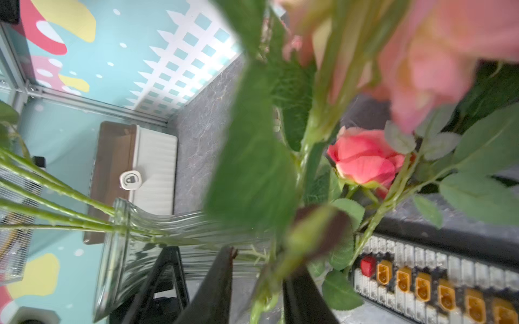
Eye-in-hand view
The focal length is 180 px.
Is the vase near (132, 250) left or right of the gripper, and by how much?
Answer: left: 11.1 centimetres
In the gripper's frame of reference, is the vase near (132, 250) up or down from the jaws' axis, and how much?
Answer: down: 5.5 centimetres
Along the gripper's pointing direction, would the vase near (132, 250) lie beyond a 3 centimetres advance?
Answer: yes
